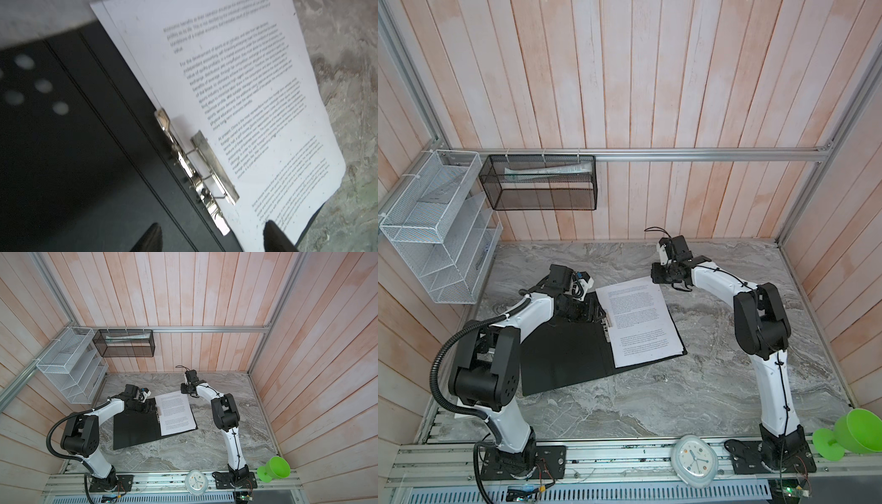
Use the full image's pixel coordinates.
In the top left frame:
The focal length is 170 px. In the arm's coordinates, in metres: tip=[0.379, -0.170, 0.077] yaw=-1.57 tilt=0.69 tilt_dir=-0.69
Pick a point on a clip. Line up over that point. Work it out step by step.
Clip: at (213, 168)
Going straight down, the gripper lands at: (177, 200)
Gap right in the picture ≈ 0.033 m
Gap up in the picture ≈ 0.025 m
Picture right, in the arm's axes = (cos(yaw), sin(yaw)) = (cos(-1.57), sin(-1.57)) = (0.001, -1.000)
Picture up, in the arm's axes = (-sin(yaw), cos(yaw)) = (1.000, 0.001)
Move = gap right × picture right + gap up × picture up = 0.033 × (0.001, -1.000) + 0.025 × (1.000, 0.001) = (0.025, -0.033) m
New position = tip + move = (0.379, -0.170) + (0.025, -0.033) = (0.404, -0.203) m
Length of the move = √(0.025² + (-0.033)²) = 0.041 m
Lined up before the move (within 0.02 m)? 0.041 ≥ 0.02, so no
